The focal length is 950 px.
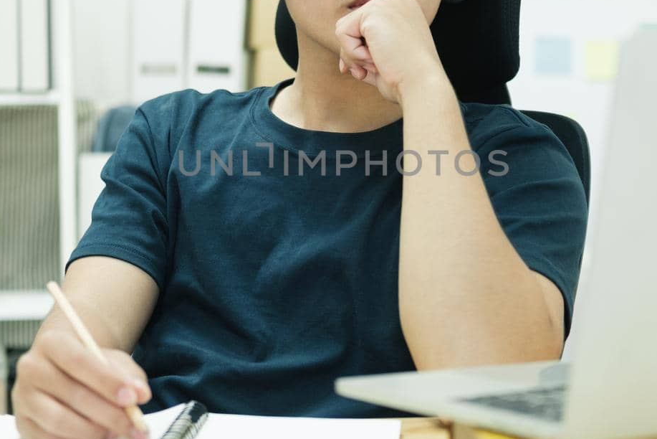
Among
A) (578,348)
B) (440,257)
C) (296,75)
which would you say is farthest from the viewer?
(296,75)

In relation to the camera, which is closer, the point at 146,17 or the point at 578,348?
the point at 578,348

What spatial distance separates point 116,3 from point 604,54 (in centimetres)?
124

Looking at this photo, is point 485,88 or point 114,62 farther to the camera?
point 114,62

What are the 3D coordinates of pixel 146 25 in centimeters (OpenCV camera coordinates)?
(-43, -46, 222)

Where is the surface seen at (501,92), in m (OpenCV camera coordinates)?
(0.21, -0.15, 1.13)

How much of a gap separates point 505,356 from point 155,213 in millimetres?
444

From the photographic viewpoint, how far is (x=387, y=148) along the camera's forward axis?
1.06 meters

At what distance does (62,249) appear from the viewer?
2009 millimetres

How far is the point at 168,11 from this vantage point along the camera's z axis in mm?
2230

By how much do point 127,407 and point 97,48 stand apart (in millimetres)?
1923

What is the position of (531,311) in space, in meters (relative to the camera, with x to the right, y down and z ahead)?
(0.17, 0.08, 0.81)

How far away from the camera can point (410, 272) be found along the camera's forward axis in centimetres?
83

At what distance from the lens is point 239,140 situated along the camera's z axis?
1.08 meters

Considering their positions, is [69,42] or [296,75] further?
[69,42]

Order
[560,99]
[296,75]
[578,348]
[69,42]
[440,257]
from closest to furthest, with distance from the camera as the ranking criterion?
[578,348] → [440,257] → [296,75] → [69,42] → [560,99]

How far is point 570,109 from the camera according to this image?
2.27 m

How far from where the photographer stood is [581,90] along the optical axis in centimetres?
226

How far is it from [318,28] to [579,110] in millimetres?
1381

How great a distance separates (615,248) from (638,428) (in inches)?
4.2

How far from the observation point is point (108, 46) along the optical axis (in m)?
2.45

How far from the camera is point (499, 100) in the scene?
1139 mm

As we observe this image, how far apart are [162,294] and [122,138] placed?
7.6 inches
